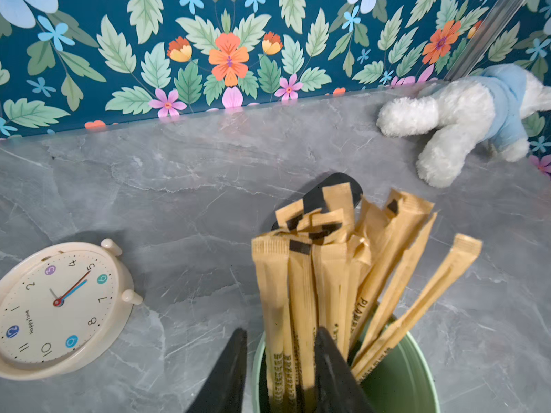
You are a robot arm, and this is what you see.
Q: Compute the depth of the spot at (179, 102) in camera coordinates. Answer in a sentence.
A: From where the picture was taken, the spot at (179, 102) is about 0.448 meters away.
Q: Compare the depth of the spot at (479, 303) and the spot at (74, 141); which is closer to the camera? Answer in a sentence.
A: For the spot at (479, 303) versus the spot at (74, 141), closer to the camera is the spot at (479, 303).
Q: What's the depth to the spot at (179, 317)? Answer in a sentence.
A: The photo places the spot at (179, 317) at a depth of 0.277 meters.
Q: I'm checking: the spot at (464, 35) further than 0.3 meters from the camera? (Y/N)
A: Y
Q: What's the spatial distance between the spot at (464, 35) and the spot at (479, 303)? Answer in a sentence.
A: The actual distance between the spot at (464, 35) and the spot at (479, 303) is close to 0.578 meters.
Q: distance from camera to the spot at (326, 368)? Answer in a sentence.
A: The photo places the spot at (326, 368) at a depth of 0.072 meters.
